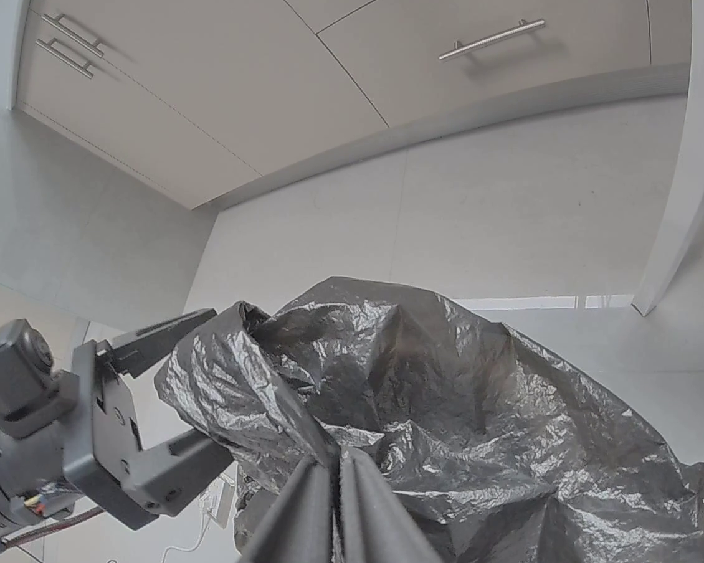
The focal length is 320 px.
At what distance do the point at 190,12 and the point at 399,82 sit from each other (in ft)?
1.17

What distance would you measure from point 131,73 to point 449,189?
2.213 feet

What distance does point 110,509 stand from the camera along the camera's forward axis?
93 mm

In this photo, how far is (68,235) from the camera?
0.71m

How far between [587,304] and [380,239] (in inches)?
15.03

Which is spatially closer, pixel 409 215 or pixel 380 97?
pixel 380 97

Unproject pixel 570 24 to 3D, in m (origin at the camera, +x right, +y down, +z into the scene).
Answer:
(0.299, -0.340, 0.315)

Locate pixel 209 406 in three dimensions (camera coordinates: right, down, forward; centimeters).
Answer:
(-4.7, 4.2, 9.8)

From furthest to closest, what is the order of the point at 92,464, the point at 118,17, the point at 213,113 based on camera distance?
the point at 213,113, the point at 118,17, the point at 92,464

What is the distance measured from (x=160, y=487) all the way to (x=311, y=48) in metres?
0.56

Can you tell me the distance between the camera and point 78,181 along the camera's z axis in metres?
0.73

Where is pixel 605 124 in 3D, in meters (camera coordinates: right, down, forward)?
(0.439, -0.266, 0.443)

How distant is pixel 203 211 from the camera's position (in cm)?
109.2

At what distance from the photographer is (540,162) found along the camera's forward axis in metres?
0.50

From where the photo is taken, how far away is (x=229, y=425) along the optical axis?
0.308 ft

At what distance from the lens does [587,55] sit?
0.35 metres

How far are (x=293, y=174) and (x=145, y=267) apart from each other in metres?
0.56

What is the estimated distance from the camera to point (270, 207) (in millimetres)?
933

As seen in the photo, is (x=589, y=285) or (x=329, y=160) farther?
(x=329, y=160)

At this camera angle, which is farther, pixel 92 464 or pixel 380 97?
pixel 380 97

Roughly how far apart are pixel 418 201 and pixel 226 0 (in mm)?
478

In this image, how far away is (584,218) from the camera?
1.388ft

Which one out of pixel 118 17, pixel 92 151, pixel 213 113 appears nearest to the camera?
pixel 118 17
